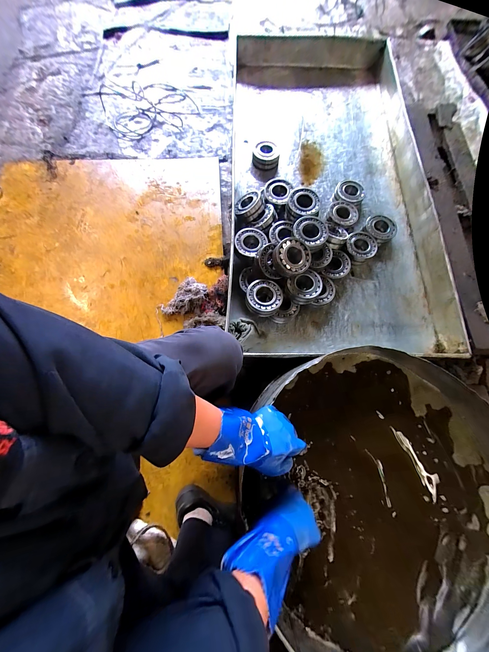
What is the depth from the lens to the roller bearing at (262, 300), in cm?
69.9
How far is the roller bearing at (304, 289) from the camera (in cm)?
71.0
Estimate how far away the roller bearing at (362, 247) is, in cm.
79.1
